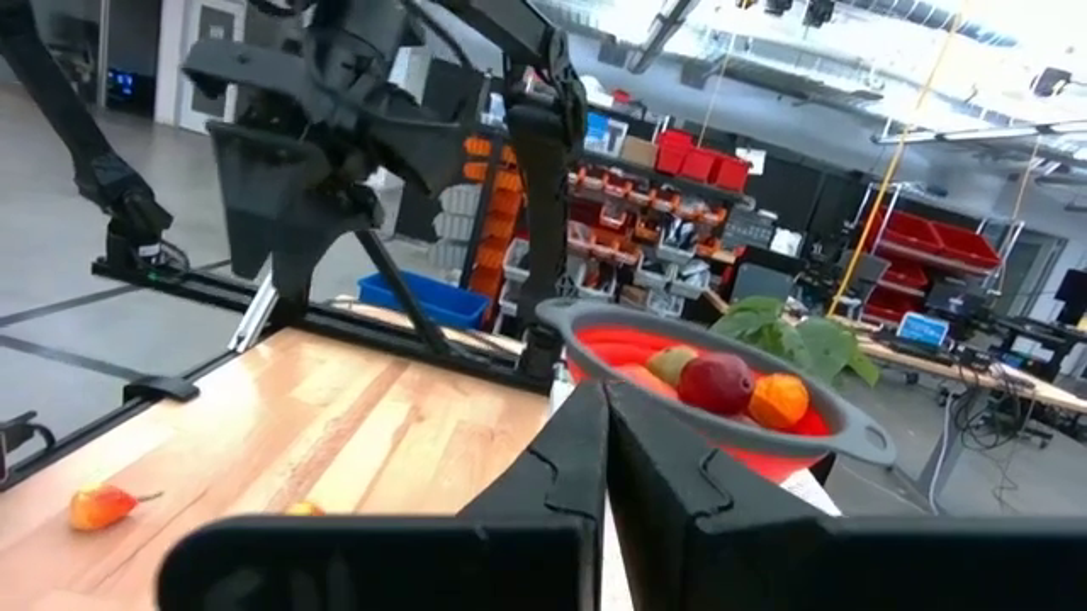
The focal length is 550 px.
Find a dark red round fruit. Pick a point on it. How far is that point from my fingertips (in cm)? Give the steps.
Where the fingertips would meet: at (600, 403), depth ~ 10.9 cm
Dark red round fruit: at (715, 389), depth ~ 34.6 cm
Ahead = object depth - fingertip depth = 34.6 - 10.9 = 23.7 cm
Right of the fingertips ~ 9.6 cm
Down from the fingertips ~ 3.1 cm
Straight-line distance = sqrt(ahead**2 + right**2 + down**2) = sqrt(23.7**2 + 9.6**2 + 3.1**2) = 25.8 cm
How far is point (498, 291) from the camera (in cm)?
303.6
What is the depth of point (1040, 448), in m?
4.23
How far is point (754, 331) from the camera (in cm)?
66.7
